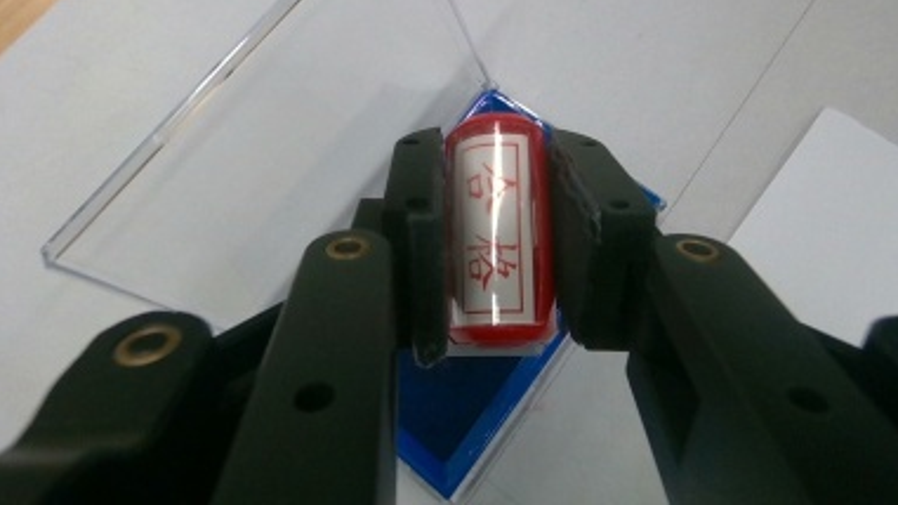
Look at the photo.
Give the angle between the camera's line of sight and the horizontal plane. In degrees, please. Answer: 78 deg
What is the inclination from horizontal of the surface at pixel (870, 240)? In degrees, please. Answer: 1 deg
